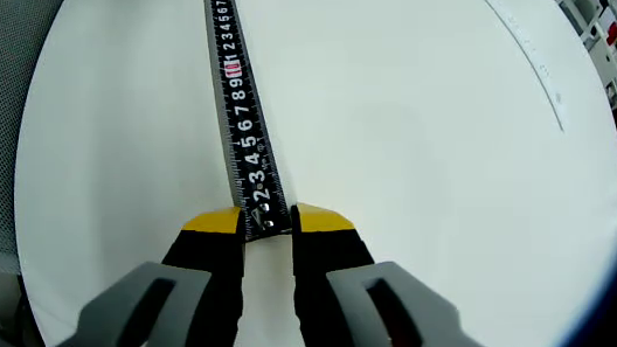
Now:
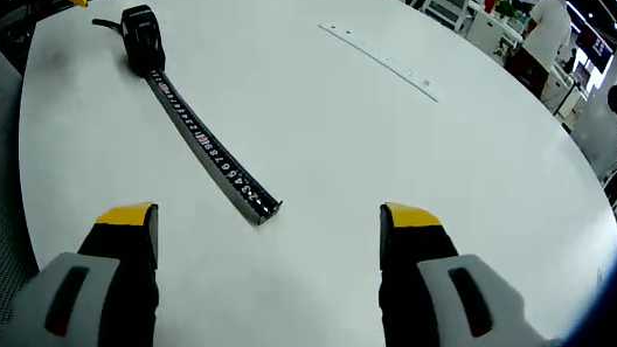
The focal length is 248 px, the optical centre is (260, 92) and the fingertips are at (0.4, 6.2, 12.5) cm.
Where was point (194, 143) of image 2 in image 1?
[216, 71]
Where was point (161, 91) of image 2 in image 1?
out of view
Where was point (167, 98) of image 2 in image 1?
out of view
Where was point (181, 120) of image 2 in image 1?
[215, 32]
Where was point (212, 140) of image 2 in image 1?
[245, 74]
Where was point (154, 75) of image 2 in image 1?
out of view
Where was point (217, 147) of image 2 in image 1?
[248, 88]
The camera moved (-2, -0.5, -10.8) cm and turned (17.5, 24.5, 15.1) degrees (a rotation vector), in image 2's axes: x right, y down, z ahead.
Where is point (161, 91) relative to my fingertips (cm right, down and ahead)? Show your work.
Match in image 1: out of view, so can't triangulate
Depth ≈ 29.1 cm
Right of the camera ≈ -12.3 cm
Down from the camera ≈ -0.1 cm
Offset = (right, down, depth) − fingertips = (-12.3, -0.1, 29.1) − (0.4, 6.2, 12.5) = (-12.7, -6.3, 16.6) cm
If I closed now, would that point be between the fingertips? no
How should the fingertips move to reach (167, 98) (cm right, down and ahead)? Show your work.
Match in image 1: out of view, so can't triangulate
Depth ≈ 28.3 cm
Right of the camera ≈ -11.1 cm
Down from the camera ≈ 0.8 cm
Offset = (right, down, depth) − fingertips = (-11.1, 0.8, 28.3) − (0.4, 6.2, 12.5) = (-11.5, -5.4, 15.8) cm
If I closed now, would that point be between the fingertips? no
